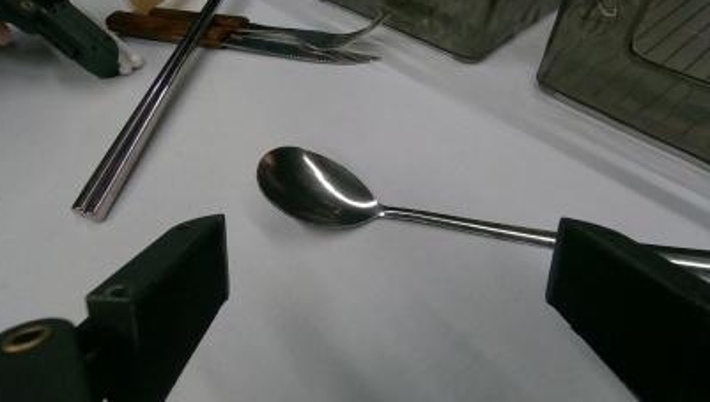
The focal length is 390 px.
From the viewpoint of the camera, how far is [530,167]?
0.538 feet

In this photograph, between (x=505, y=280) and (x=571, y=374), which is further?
(x=505, y=280)

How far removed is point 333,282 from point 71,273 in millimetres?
109

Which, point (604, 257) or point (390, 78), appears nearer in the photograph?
point (604, 257)

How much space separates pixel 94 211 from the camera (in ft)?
0.549

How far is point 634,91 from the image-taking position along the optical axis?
171 mm

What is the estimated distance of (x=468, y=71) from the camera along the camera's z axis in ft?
0.699

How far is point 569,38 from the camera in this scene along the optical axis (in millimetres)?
180

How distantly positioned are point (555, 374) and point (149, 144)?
0.206 m

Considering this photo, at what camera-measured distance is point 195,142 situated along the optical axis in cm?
19.8

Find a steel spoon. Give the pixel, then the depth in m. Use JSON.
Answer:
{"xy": [319, 186], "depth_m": 0.154}

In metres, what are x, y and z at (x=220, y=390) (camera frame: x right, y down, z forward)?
(-0.043, 0.060, 0.120)

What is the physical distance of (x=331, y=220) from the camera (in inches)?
6.00

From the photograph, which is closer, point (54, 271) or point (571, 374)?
point (571, 374)

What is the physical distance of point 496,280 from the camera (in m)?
0.134

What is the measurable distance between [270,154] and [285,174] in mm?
11

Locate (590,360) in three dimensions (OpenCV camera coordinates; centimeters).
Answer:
(7.1, 4.8, 11.6)

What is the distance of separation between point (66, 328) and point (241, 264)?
94 millimetres
